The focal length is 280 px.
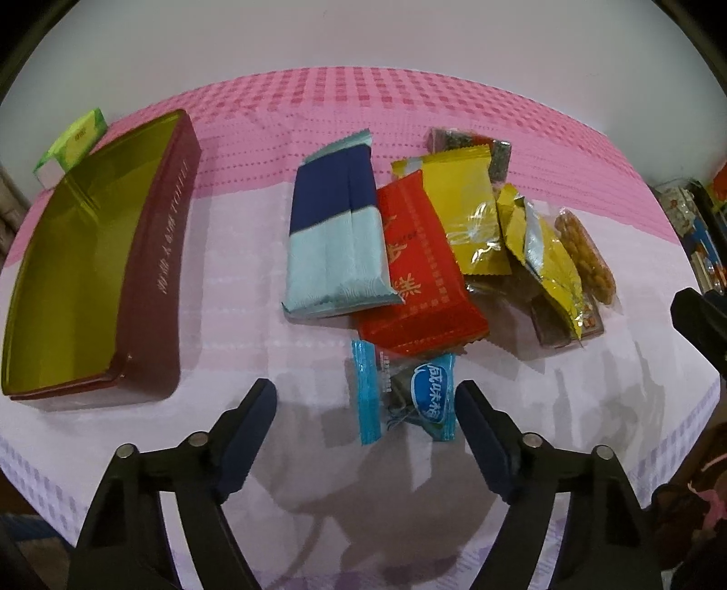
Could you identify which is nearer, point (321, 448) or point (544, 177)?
point (321, 448)

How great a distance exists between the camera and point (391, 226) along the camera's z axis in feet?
0.472

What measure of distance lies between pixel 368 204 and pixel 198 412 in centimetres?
13.9

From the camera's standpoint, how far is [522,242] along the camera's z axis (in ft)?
0.349

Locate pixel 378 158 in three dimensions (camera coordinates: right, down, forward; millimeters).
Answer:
(11, -119, 201)

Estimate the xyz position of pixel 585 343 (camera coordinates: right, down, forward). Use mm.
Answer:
(152, 26, 147)

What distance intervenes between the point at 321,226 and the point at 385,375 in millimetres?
81

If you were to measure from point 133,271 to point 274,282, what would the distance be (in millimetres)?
79

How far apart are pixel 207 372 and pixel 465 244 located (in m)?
0.153

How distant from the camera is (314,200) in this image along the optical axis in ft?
0.490

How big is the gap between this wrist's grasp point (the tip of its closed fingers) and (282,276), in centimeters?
7.2

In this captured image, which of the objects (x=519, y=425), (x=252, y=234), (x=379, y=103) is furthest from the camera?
(x=379, y=103)

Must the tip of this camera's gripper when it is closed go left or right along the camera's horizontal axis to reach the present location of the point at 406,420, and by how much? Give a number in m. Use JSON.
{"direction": "right", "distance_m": 0.019}

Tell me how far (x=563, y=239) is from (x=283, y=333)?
194mm

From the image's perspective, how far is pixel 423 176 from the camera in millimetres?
161

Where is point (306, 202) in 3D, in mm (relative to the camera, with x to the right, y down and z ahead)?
(-34, -61, 152)

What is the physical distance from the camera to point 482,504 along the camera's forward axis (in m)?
0.107

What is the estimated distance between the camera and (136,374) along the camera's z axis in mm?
90

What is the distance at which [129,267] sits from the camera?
0.094 metres

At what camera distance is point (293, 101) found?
24.1 cm

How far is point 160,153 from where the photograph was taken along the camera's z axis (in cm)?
18.9

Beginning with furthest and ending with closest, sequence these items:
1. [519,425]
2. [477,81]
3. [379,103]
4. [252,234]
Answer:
[477,81] → [379,103] → [252,234] → [519,425]

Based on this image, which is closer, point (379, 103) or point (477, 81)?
point (379, 103)

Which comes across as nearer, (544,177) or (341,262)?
(341,262)

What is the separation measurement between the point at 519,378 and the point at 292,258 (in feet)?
0.460

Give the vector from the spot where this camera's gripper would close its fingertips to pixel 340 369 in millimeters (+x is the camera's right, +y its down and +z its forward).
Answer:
(-12, -4, 3)

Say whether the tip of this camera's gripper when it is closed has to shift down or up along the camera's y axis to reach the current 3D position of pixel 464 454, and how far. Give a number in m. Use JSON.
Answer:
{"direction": "down", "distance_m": 0.039}
